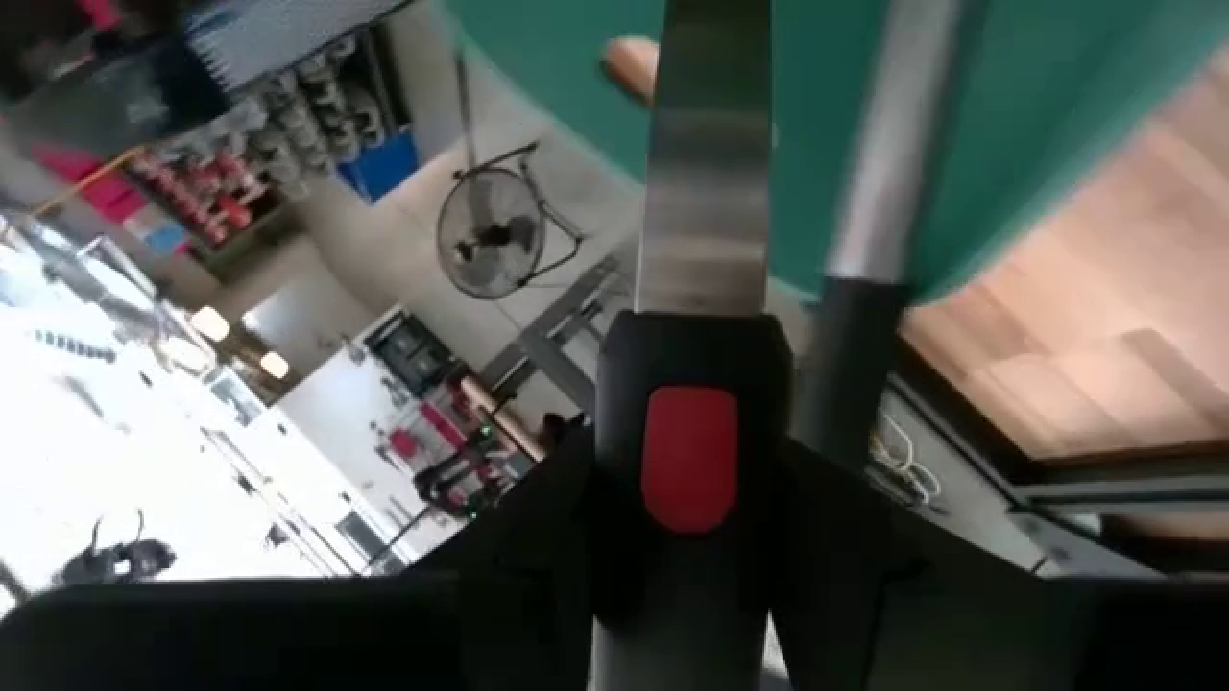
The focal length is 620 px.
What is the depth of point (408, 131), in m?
3.444
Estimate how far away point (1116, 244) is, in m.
0.217
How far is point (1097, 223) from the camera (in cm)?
21.7
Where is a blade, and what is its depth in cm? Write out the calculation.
Location: (711, 135)
Endpoints: (649, 151), (769, 160)
Size in the image = √((769 - 649)² + (160 - 151)²) = 120 px
True size ≈ 1.6 cm
Depth = focal length × true size / size in the image = 620 × 1.6 / 120 = 8.3 cm
